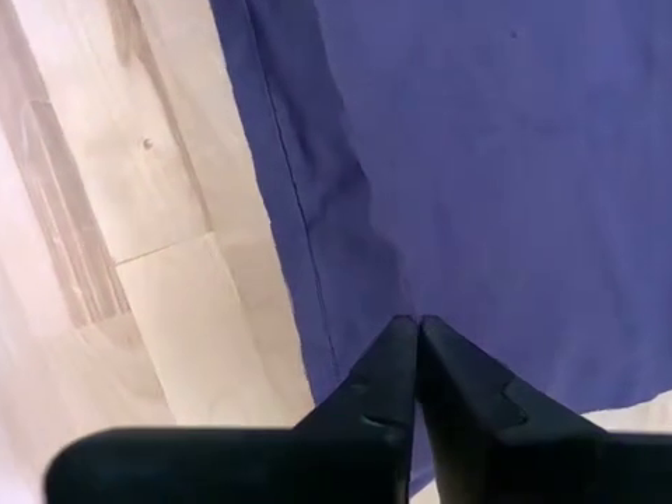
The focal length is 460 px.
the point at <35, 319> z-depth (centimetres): 21
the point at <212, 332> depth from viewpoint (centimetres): 20
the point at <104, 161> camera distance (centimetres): 20
